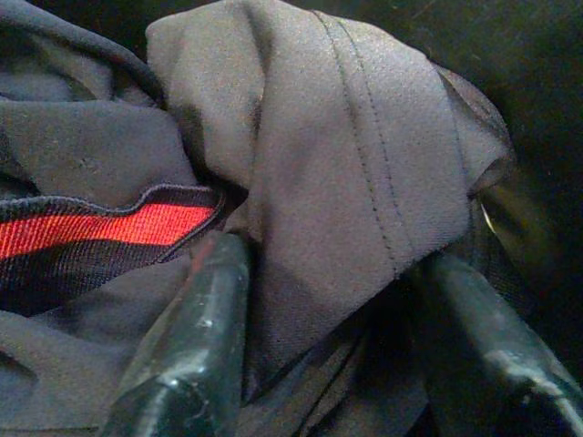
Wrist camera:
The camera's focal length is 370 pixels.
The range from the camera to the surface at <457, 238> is 0.079 metres.
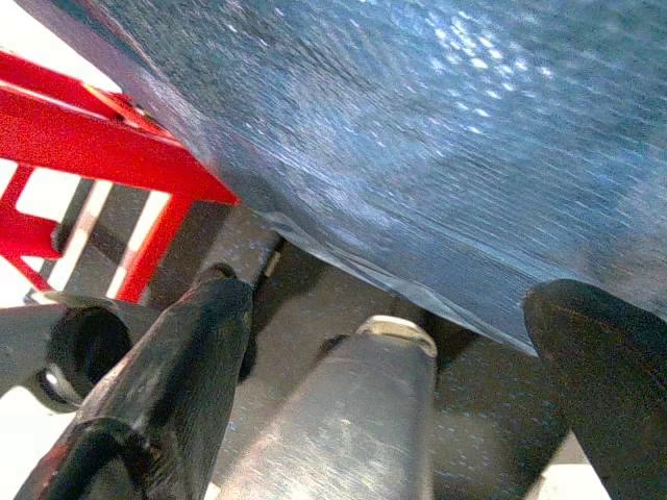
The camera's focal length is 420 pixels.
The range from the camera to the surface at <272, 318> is 0.646 metres.
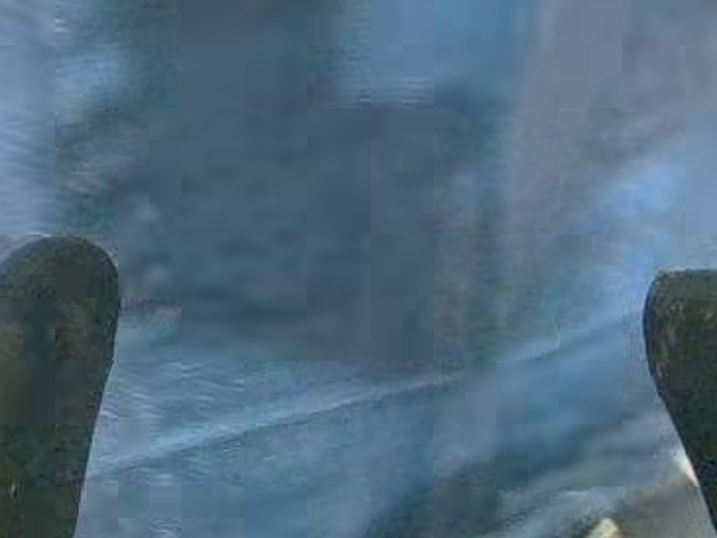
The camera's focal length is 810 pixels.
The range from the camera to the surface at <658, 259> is 0.294 metres.
